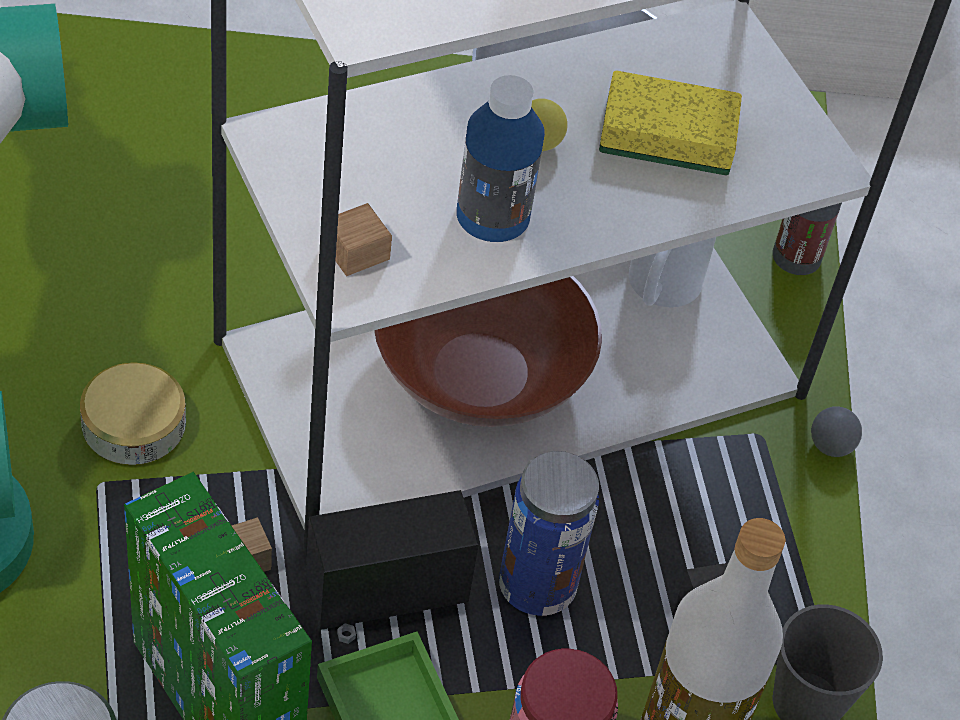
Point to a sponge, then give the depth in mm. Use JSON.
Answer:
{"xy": [671, 123], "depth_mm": 1566}

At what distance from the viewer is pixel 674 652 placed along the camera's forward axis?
1.43 m

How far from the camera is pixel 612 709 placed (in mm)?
1479

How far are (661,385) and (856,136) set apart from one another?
3.991 feet

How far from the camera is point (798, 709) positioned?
5.118ft

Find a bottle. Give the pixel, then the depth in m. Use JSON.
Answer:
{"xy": [723, 637], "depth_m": 1.387}

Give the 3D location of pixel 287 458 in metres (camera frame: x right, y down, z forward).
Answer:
(-0.158, 0.081, 1.690)

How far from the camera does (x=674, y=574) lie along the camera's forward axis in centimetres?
166.9

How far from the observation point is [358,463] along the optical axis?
1693mm

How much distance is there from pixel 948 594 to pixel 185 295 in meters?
1.07

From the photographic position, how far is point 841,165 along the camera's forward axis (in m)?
1.60

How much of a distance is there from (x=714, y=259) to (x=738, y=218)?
1.054ft

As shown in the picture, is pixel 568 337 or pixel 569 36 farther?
pixel 569 36

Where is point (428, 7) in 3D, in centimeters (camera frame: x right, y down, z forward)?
(-3.2, -21.9, 128.1)

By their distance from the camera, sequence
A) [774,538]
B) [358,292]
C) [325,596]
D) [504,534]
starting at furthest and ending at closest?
1. [504,534]
2. [325,596]
3. [358,292]
4. [774,538]

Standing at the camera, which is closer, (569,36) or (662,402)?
(662,402)

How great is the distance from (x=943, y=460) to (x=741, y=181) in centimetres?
107.2

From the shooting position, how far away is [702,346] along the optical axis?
1806mm

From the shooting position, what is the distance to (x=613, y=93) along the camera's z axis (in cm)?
158.0
